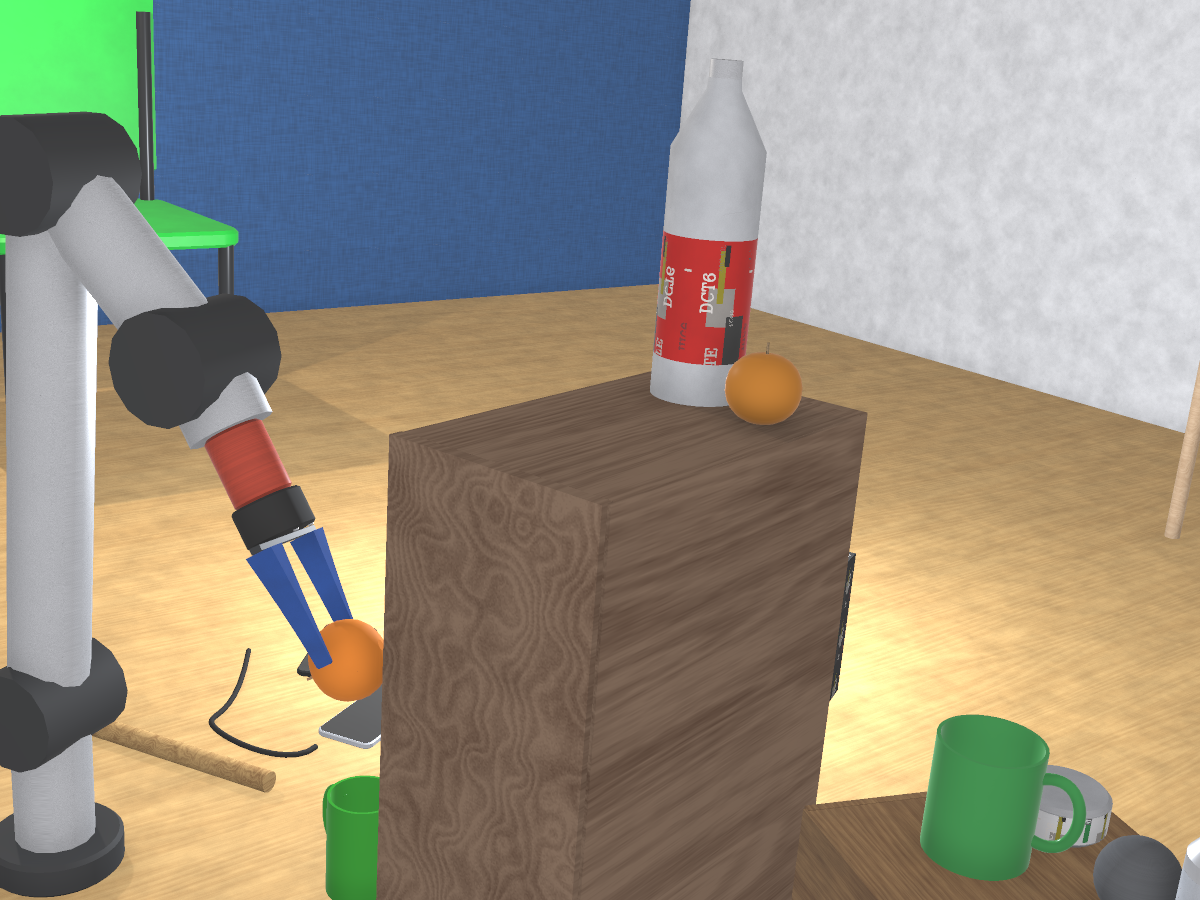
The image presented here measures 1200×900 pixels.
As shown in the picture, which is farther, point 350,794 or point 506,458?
point 350,794

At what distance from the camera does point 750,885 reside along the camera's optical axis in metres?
1.366

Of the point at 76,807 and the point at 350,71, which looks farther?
the point at 350,71

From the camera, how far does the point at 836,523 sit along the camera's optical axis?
1.324 m

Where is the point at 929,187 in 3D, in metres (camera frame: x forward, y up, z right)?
(3.956, 0.741, 0.931)

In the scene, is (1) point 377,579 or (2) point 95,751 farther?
(1) point 377,579

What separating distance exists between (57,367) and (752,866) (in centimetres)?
80.0

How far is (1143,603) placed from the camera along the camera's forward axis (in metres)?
2.350

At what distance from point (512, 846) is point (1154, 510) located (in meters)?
2.076

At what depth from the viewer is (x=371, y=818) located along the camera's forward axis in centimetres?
138.4

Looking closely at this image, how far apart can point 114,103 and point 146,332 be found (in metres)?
1.725

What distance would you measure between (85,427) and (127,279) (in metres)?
0.171

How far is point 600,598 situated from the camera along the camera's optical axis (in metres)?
1.048

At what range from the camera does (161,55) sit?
361.5 cm

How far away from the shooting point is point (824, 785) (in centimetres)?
170.7

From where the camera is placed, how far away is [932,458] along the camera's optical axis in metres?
3.079

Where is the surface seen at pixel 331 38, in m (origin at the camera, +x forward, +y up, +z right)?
(3.888, 1.142, -0.745)

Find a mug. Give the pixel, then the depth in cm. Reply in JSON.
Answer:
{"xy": [990, 800], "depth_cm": 111.3}
